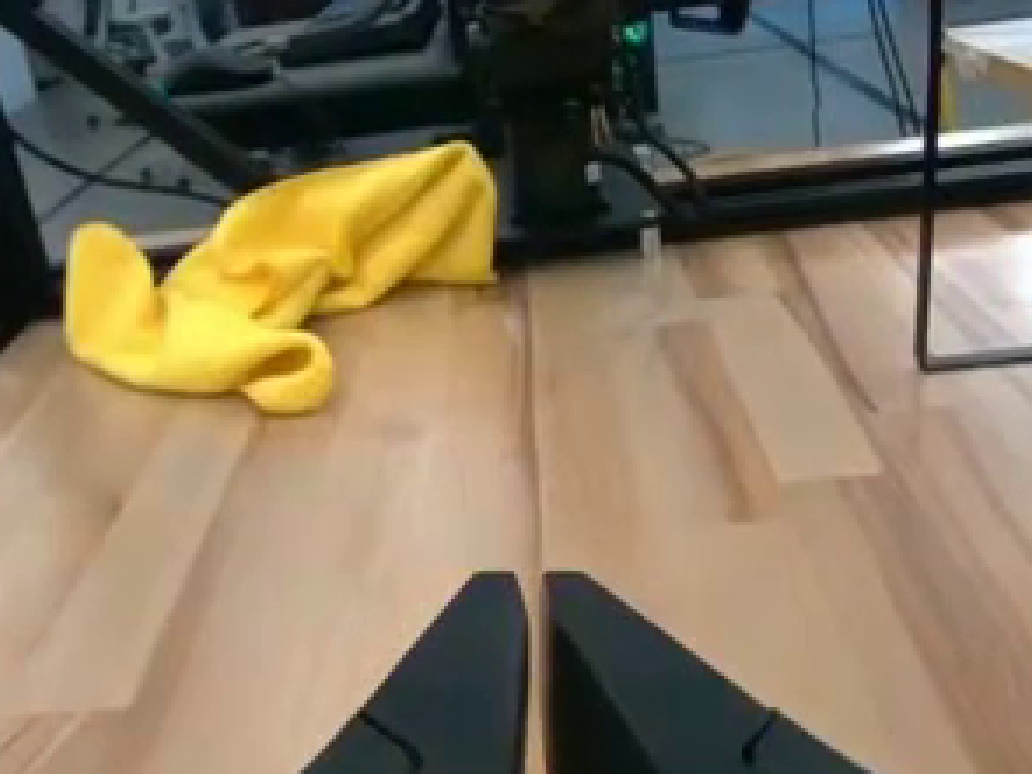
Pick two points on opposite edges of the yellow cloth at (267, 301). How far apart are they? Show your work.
Actual size ≈ 25.5 cm
Opposite edges: (73, 347), (492, 249)
Apparent size = √((492 − 73)² + (347 − 249)²) = 430 px
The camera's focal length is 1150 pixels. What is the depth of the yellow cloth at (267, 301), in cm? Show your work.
Depth = focal length × actual size ÷ apparent size = 1150 × 25.5 ÷ 430 = 68.2 cm
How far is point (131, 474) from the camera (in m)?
0.54
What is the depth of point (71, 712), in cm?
38.1
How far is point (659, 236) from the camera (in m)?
0.72
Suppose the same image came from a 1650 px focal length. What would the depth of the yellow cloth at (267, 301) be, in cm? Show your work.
Depth = focal length × actual size ÷ apparent size = 1650 × 25.5 ÷ 430 = 97.8 cm
